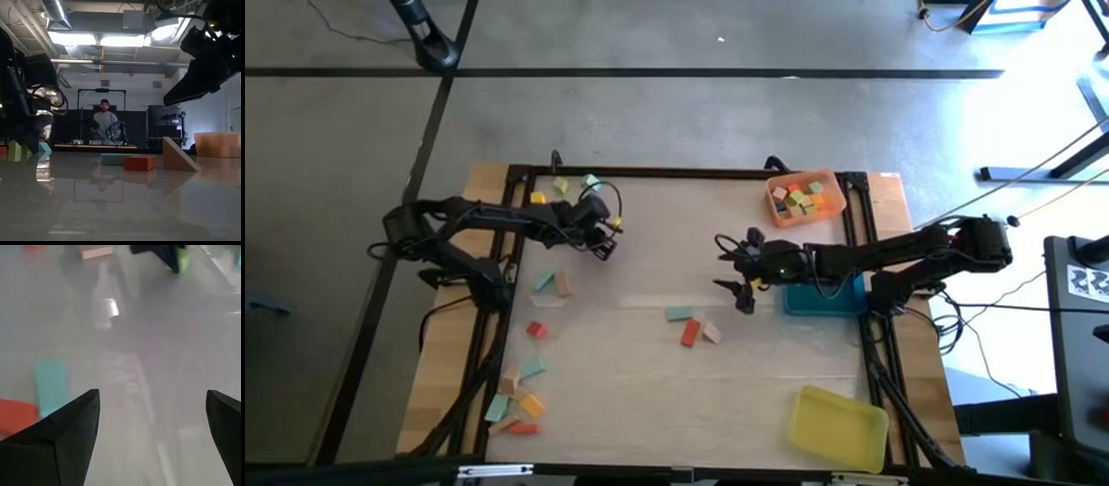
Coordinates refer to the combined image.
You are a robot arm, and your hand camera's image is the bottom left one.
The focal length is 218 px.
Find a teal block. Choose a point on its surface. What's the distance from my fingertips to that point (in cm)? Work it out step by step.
Where the fingertips would meet: pixel (151, 401), depth ≈ 10.9 cm
Teal block: pixel (51, 387), depth ≈ 22.3 cm
Ahead = object depth − fingertip depth = 22.3 − 10.9 = 11.4 cm
Right of the fingertips ≈ -9.2 cm
Down from the fingertips ≈ 0.5 cm
Distance = √(ahead² + right² + down²) = √(11.4² + (-9.2)² + 0.5²) = 14.7 cm
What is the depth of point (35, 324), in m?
0.294
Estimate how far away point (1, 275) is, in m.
0.355
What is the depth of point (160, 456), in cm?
20.3
